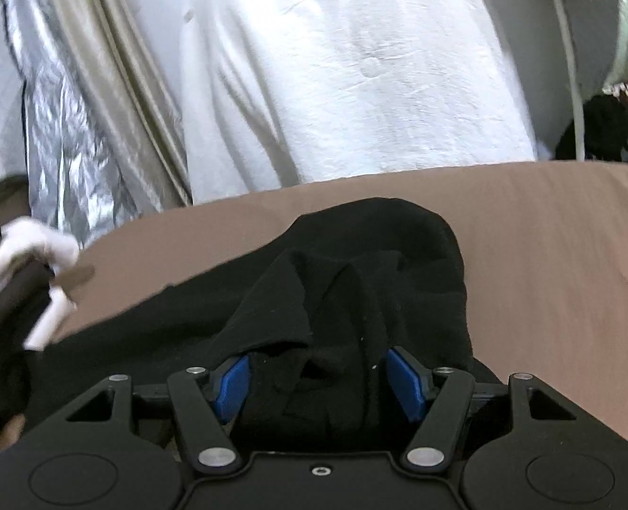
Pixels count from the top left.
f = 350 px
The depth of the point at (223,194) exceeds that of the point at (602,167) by 58.9 centimetres.
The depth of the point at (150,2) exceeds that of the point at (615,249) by 80.1 centimetres.
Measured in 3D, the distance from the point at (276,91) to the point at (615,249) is 62.7 centimetres.
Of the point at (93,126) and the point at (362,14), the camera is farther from the point at (93,126).
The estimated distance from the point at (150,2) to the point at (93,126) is 56.4 centimetres.
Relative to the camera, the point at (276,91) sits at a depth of 64.9 centimetres.
